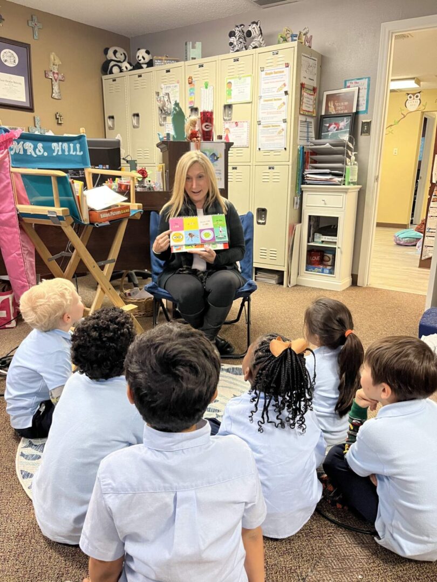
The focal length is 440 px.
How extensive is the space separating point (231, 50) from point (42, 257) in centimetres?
304

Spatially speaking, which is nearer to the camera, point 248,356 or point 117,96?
point 248,356

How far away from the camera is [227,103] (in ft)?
13.9

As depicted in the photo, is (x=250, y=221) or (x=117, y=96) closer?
(x=250, y=221)

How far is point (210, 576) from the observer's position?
78 cm

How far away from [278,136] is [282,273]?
1287mm

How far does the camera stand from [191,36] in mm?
4914

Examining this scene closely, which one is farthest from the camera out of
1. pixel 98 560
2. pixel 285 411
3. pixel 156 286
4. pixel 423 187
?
pixel 423 187

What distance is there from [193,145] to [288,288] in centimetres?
170

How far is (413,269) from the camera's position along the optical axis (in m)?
4.98

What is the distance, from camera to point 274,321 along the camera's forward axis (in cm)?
312

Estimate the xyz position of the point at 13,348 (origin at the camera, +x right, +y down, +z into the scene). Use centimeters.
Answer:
(-122, 35, 260)

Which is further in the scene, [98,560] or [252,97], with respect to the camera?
[252,97]

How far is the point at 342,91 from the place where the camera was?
3967mm

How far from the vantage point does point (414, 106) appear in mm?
8203

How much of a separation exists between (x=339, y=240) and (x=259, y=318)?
1.30m

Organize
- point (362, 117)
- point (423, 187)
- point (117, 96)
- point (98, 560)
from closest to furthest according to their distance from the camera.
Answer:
point (98, 560) < point (362, 117) < point (117, 96) < point (423, 187)

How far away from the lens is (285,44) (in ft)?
12.3

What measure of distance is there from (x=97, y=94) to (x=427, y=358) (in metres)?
5.28

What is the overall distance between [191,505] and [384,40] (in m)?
4.12

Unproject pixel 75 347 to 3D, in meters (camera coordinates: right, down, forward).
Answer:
(-0.39, 0.16, 1.19)

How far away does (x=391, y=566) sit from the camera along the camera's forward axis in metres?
1.19

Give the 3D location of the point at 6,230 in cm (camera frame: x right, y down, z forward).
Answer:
(-126, -36, 257)
